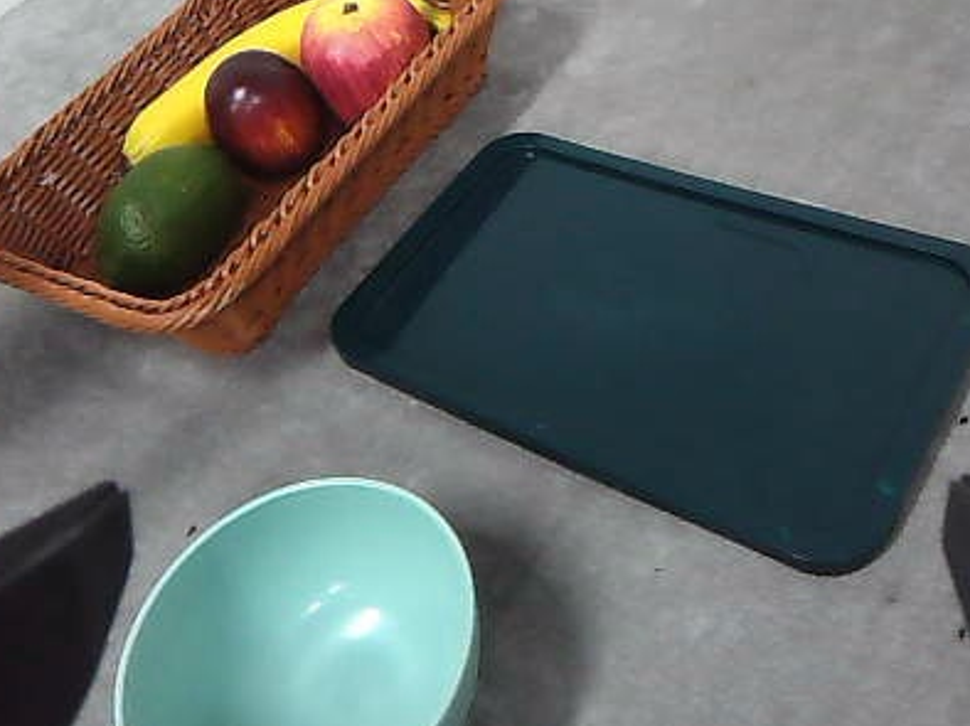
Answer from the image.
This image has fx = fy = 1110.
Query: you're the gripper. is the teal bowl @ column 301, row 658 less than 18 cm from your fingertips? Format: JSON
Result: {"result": false}
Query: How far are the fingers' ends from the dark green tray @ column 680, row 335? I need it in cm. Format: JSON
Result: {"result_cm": 35.8}
